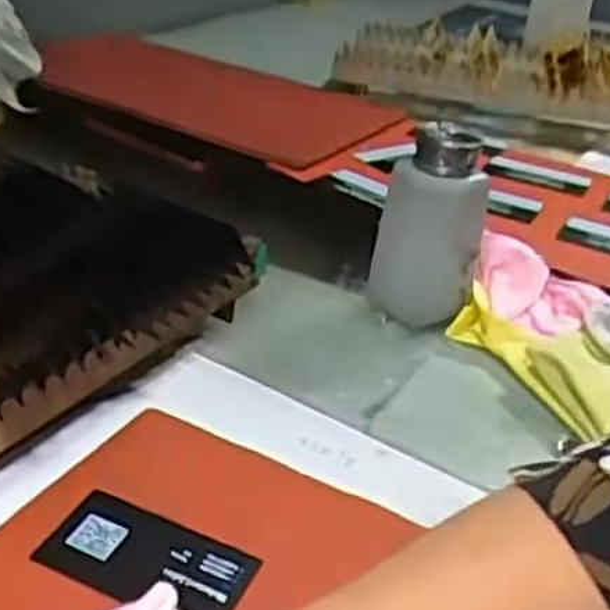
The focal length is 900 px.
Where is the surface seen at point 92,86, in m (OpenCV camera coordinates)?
(-0.199, -0.204, 0.829)

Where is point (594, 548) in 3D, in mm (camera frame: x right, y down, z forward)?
(90, 76, 291)

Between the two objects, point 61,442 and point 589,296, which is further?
point 589,296

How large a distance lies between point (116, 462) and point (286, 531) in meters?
0.096

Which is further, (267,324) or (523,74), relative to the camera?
(523,74)

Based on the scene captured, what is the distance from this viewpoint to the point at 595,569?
0.288 meters

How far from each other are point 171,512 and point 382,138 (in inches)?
20.22

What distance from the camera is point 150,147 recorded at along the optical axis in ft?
2.772

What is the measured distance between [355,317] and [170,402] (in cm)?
18.2

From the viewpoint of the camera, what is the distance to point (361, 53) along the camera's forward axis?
3.220 ft

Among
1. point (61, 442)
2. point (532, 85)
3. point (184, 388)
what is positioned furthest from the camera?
point (532, 85)

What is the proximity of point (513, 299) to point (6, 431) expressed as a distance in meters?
0.378

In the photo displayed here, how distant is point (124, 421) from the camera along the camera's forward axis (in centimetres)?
48.0

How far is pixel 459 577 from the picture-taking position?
0.290m

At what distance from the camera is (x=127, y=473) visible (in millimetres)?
437

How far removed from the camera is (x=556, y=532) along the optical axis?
295 mm

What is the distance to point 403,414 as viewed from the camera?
1.719 feet

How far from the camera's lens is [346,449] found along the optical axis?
486 millimetres

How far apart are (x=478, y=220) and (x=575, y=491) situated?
301 mm

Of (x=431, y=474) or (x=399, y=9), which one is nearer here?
(x=431, y=474)

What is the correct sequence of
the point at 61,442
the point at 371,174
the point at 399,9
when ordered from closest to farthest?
the point at 61,442
the point at 371,174
the point at 399,9

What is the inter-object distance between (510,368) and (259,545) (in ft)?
0.788

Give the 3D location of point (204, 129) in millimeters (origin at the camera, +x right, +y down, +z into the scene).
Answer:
(-89, -157, 799)
